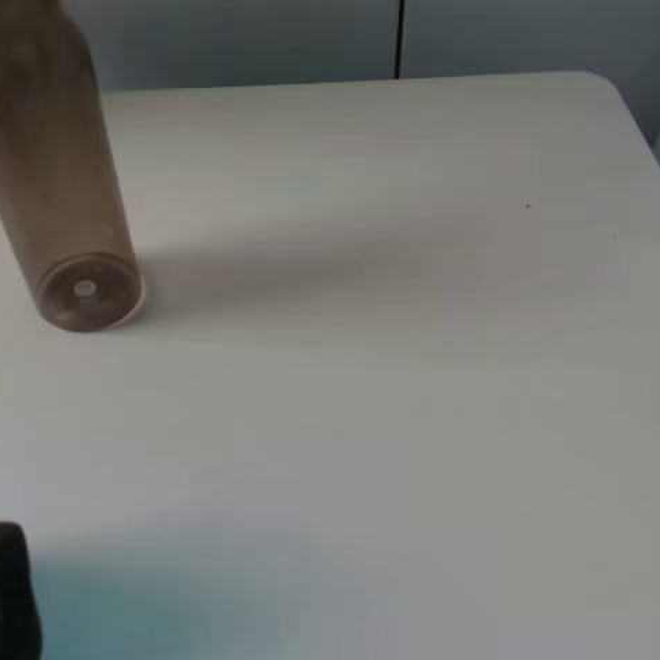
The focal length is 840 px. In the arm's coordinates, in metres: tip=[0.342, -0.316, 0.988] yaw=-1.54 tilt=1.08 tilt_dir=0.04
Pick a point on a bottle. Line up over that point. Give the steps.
Bottle: at (17, 55)
Spot straight below the gripper: below the image
Error right in the image ≈ -0.124 m
Error up in the image ≈ 0.255 m
Image right, in the arm's axes = (cos(yaw), sin(yaw)) = (cos(-1.54), sin(-1.54)) = (0.031, -1.000)
Image up, in the arm's axes = (-sin(yaw), cos(yaw)) = (1.000, 0.031)
Move = error right * image right + error up * image up = -0.124 * (0.031, -1.000) + 0.255 * (1.000, 0.031) = (0.251, 0.132) m
Target = tip + move = (0.342, -0.316) + (0.251, 0.132) = (0.593, -0.184) m
Distance to move = sqrt(0.251^2 + 0.132^2) = 0.284 m
Lined up before moving (within 0.02 m)? 0.284 >= 0.02, so no
